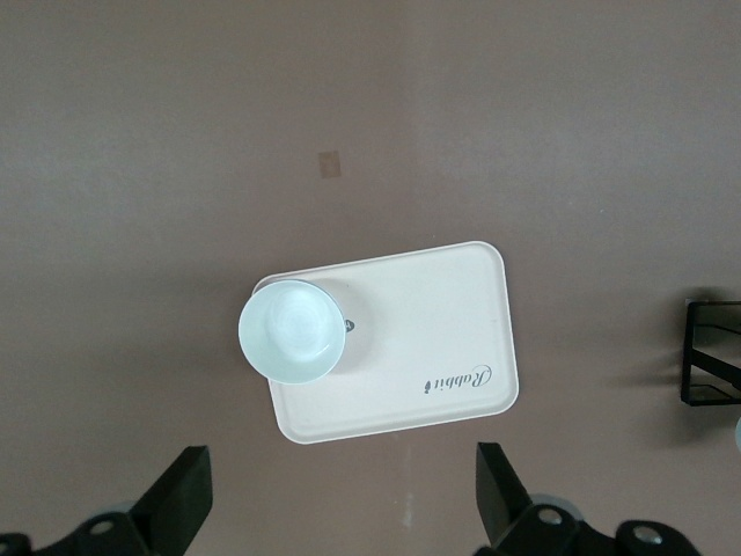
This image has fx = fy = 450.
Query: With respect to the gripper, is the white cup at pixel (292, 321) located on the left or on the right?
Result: left
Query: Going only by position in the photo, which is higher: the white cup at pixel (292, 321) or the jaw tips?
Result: the white cup at pixel (292, 321)
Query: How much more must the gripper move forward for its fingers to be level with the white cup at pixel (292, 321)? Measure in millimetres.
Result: 370 mm
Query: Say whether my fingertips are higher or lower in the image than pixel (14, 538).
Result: higher
